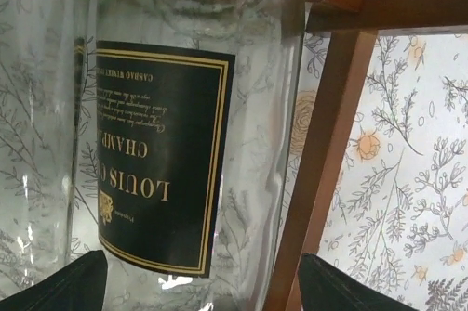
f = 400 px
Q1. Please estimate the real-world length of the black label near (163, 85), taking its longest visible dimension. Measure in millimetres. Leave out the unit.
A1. 83

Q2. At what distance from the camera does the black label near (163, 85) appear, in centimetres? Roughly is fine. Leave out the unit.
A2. 14

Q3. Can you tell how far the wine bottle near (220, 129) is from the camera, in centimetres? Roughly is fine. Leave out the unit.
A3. 14

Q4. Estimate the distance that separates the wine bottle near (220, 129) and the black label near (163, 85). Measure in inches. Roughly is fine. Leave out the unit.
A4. 1

